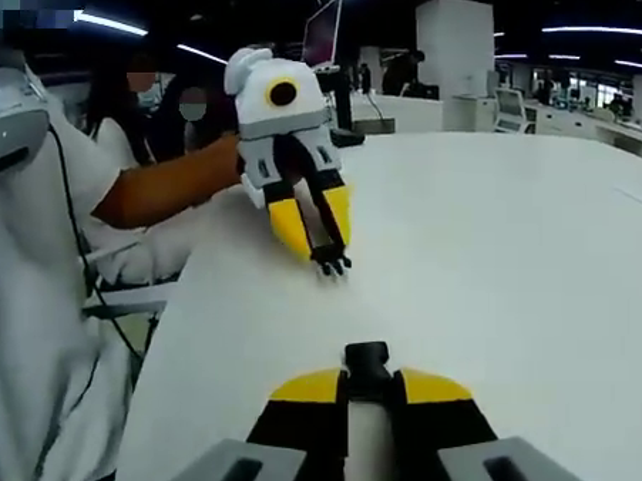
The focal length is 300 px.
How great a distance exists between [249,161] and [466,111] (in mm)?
4902

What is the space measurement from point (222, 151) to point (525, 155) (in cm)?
57.9

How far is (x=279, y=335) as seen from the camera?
0.160m

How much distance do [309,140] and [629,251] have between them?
1.103 feet

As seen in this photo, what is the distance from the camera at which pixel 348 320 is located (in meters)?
0.165

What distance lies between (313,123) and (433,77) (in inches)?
201.11

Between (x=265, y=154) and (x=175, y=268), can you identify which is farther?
(x=175, y=268)

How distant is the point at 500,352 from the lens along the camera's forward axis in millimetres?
126

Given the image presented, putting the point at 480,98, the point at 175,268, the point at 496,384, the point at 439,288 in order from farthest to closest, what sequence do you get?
the point at 480,98 > the point at 175,268 > the point at 439,288 > the point at 496,384

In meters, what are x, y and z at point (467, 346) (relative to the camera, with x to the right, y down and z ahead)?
(0.074, 0.055, 0.134)

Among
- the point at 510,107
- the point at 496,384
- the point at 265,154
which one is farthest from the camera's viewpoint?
the point at 510,107

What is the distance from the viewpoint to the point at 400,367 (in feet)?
0.429

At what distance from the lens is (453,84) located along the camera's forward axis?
4.052m

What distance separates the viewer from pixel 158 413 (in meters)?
0.115

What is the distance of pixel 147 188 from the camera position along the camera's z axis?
1.163 feet

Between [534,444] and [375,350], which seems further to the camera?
[375,350]

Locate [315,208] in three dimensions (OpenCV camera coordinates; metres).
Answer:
(-0.006, -0.033, 0.309)

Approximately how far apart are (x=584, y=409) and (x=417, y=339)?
9.7 cm

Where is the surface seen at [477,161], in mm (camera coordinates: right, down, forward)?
(269, -142, 464)

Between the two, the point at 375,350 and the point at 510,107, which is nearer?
the point at 375,350

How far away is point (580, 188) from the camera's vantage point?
1.098ft

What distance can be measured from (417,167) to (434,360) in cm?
36.8

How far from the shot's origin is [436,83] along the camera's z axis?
4215 millimetres
